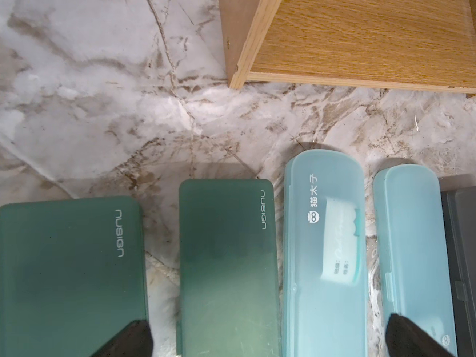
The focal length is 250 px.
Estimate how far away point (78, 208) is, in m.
0.143
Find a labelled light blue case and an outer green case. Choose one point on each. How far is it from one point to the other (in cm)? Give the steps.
Labelled light blue case: at (412, 253), depth: about 23.8 cm
Outer green case: at (231, 323), depth: about 16.5 cm
Gap across the image: about 16.7 cm
Depth gap = 23.8 - 16.5 = 7.3 cm
Total distance = sqrt(gap across the image^2 + depth gap^2) = sqrt(16.7^2 + 7.3^2) = 18.2 cm
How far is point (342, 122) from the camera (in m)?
0.244
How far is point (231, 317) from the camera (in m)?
0.165
